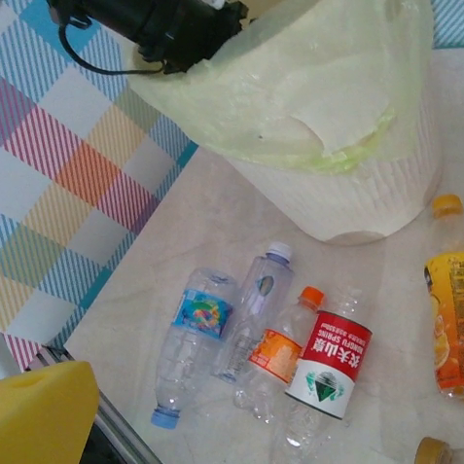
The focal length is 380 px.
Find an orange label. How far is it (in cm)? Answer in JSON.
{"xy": [276, 354], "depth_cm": 40.8}
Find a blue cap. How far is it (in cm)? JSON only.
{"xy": [163, 418], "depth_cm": 45.0}
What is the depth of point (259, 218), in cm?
59.6
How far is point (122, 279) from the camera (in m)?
0.688
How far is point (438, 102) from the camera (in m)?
0.537
